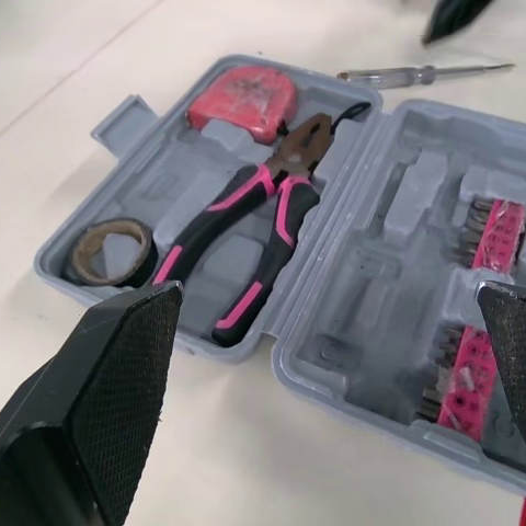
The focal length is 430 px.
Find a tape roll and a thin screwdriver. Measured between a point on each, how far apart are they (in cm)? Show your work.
Tape roll: at (89, 243), depth ≈ 22.6 cm
Thin screwdriver: at (396, 77), depth ≈ 31.2 cm
Difference across the image ≈ 22.1 cm
Depth difference = 31.2 - 22.6 = 8.6 cm
Straight-line distance = √(difference across the image² + depth difference²) = √(22.1² + 8.6²) = 23.7 cm
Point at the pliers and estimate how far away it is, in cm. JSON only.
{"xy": [284, 175], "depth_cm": 24.6}
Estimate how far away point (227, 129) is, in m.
0.264
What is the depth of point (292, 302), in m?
0.195
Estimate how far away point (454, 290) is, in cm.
20.2
